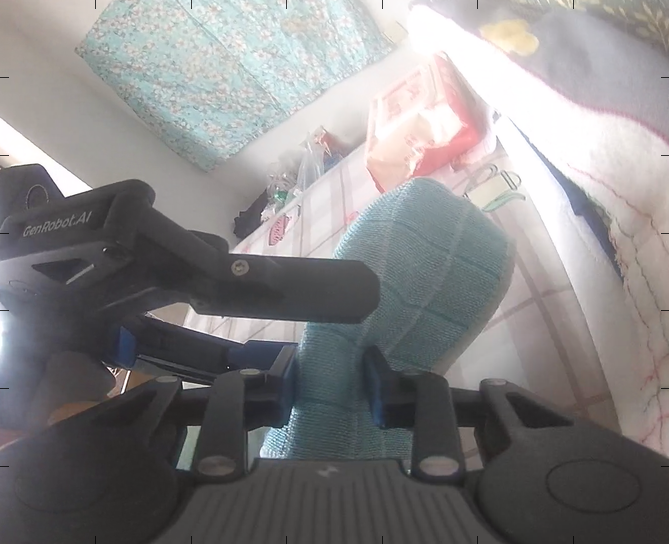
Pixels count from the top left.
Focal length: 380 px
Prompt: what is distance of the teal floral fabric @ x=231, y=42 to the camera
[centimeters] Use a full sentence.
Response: The camera is separated from the teal floral fabric @ x=231, y=42 by 165.9 cm.

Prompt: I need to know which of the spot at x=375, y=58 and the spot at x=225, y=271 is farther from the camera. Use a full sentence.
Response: Comparing how far the spot at x=375, y=58 and the spot at x=225, y=271 are from the camera, the farther is the spot at x=375, y=58.

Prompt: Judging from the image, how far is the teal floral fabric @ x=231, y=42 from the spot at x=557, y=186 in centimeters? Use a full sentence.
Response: As the crow flies, the teal floral fabric @ x=231, y=42 to the spot at x=557, y=186 is 195.7 cm.

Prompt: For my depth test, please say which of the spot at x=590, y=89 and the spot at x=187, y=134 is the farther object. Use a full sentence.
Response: Of the pair the spot at x=590, y=89 and the spot at x=187, y=134, the one farther out is the spot at x=187, y=134.

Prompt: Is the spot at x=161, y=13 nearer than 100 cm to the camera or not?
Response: no

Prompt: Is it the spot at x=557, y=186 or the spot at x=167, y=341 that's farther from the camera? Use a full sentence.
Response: As for the spot at x=557, y=186 and the spot at x=167, y=341, the farther away is the spot at x=557, y=186.

